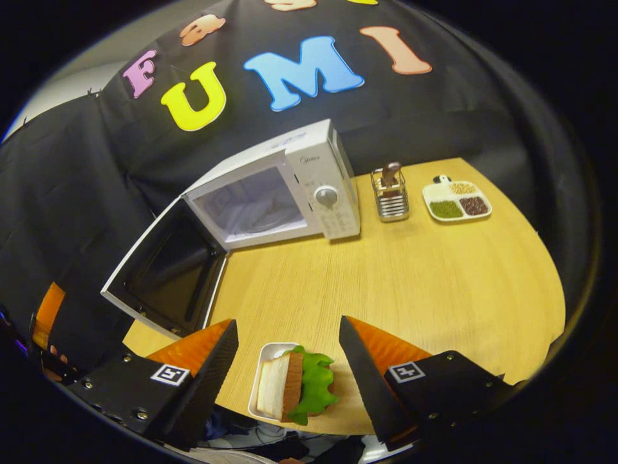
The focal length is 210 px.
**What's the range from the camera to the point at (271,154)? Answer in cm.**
It's 36.4 centimeters away.

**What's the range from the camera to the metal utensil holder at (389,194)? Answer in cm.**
It's 40.8 centimeters away.

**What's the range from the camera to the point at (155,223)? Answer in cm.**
It's 36.1 centimeters away.

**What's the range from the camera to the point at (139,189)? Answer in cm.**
It's 81.2 centimeters away.

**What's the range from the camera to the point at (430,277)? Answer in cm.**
It's 30.1 centimeters away.

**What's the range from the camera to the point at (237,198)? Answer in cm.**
It's 52.6 centimeters away.

